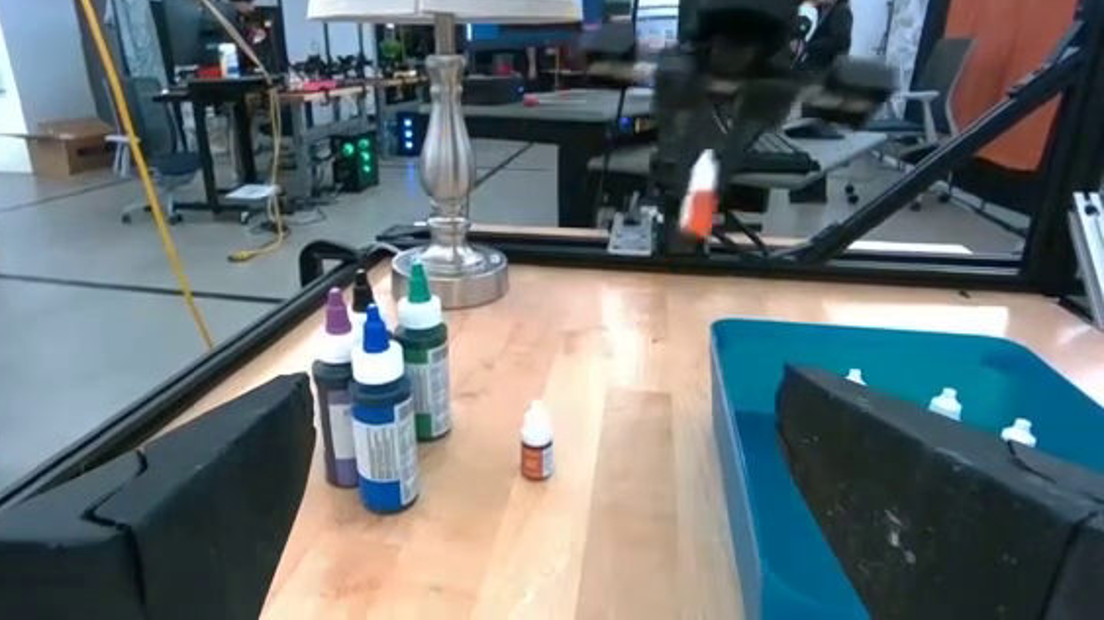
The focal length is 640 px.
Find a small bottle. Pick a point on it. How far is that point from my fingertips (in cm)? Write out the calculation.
Where the fingertips would meet: at (540, 384), depth ≈ 11.0 cm
Small bottle: at (536, 432), depth ≈ 38.3 cm
Forward = object depth − fingertip depth = 38.3 − 11.0 = 27.3 cm
Right of the fingertips ≈ 2.3 cm
Down from the fingertips ≈ 7.7 cm
Total distance = √(forward² + right² + down²) = √(27.3² + 2.3² + 7.7²) = 28.5 cm
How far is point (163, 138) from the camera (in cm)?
373.8
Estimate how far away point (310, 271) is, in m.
0.742
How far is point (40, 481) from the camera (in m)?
0.378
